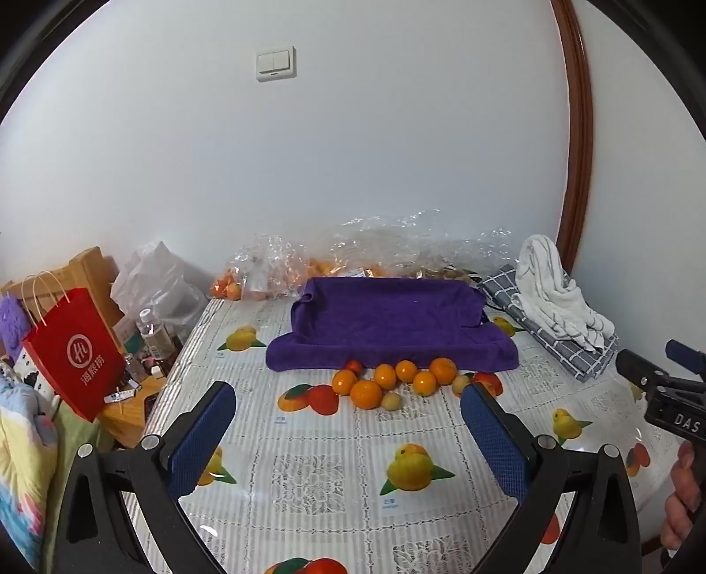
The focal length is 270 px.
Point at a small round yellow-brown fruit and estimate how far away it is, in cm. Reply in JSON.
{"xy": [391, 401], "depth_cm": 32.7}
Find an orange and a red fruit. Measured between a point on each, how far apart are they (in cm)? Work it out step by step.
Orange: pixel (366, 393), depth ≈ 32.8 cm
Red fruit: pixel (322, 397), depth ≈ 35.0 cm
Difference across the image ≈ 5.9 cm
Depth difference = 35.0 - 32.8 = 2.2 cm
Total distance = √(difference across the image² + depth difference²) = √(5.9² + 2.2²) = 6.3 cm
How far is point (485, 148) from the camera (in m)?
0.51
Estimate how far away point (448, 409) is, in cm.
32.8
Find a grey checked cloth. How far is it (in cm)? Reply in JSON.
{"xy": [579, 357], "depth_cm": 34.1}
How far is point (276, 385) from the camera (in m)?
0.37
